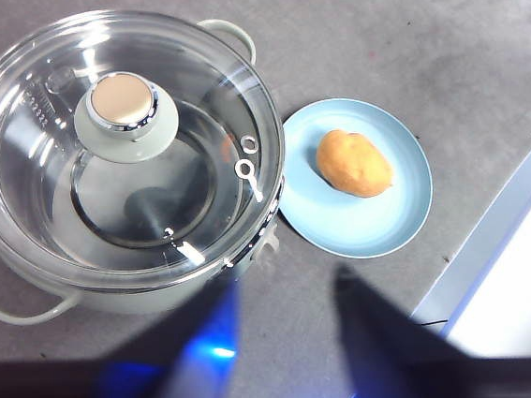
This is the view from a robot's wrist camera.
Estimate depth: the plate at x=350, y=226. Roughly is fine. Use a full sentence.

In camera coordinates, the plate at x=350, y=226 has a depth of 49cm.

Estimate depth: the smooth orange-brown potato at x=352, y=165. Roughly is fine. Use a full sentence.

In camera coordinates, the smooth orange-brown potato at x=352, y=165 has a depth of 46cm.

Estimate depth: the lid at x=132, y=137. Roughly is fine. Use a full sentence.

In camera coordinates, the lid at x=132, y=137 has a depth of 29cm.

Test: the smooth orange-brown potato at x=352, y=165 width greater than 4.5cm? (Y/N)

Y

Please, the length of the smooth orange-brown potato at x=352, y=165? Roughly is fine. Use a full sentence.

The object referred to as the smooth orange-brown potato at x=352, y=165 is roughly 9cm long.

